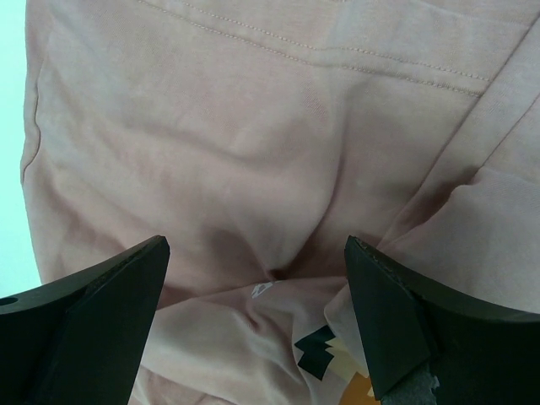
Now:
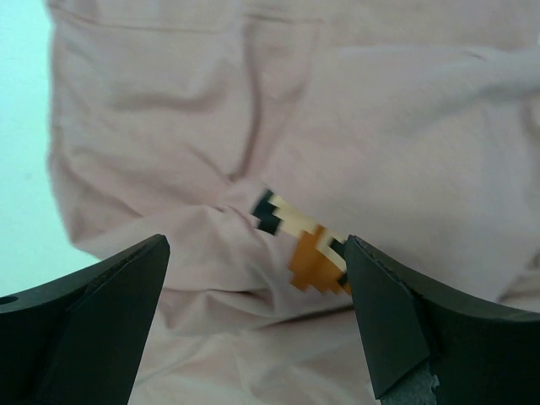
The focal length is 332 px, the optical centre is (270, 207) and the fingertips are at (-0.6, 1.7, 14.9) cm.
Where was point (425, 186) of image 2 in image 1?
out of view
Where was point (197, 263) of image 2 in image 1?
[211, 365]
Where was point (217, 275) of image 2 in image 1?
[233, 386]
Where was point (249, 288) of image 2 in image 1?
out of view
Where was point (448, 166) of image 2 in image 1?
out of view
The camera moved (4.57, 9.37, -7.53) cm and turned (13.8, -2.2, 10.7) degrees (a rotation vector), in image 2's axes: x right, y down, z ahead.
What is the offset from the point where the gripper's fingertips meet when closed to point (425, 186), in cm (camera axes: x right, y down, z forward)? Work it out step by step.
Same point in image 1: out of view, so can't triangulate
Estimated depth ≈ 18.6 cm
Right of the camera = (x - centre x) * depth / focal length = (425 - 270) * 18.6 / 332 = 8.7 cm
Down from the camera = (y - centre y) * depth / focal length = (186 - 207) * 18.6 / 332 = -1.2 cm
From the fingertips = (right, down, depth) - fingertips = (8.7, -1.2, 18.6) - (-0.6, 1.7, 14.9) = (9.3, -2.9, 3.7) cm
If I closed now, would that point be between the fingertips? no
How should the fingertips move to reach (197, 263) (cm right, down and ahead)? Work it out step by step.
Same point in image 1: (211, 365)
Lens distortion: small
Corrected for the turn = (211, 365) rotated by (-13.8, 2.2, -10.7) degrees = (259, 486)
Parallax in y = 486 - 263 = 223 px
Pixels from centre = 486 - 207 = 279 px
Depth = (focal length * move down - pixels from centre * move ahead) / parallax = (332 * 9.37 - 279 * (-7.53)) / 223 = (3110.84 - (-2100.87)) / 223 = 5211.71 / 223 = 23.4 cm
Right of the camera = (x - centre x) * depth / focal length = (197 - 270) * 23.4 / 332 = -5.1 cm
Down from the camera = (y - centre y) * depth / focal length = (263 - 207) * 23.4 / 332 = 3.9 cm
From the fingertips = (right, down, depth) - fingertips = (-5.1, 3.9, 23.4) - (-0.6, 1.7, 14.9) = (-4.5, 2.2, 8.5) cm
If I closed now, would that point be between the fingertips? no
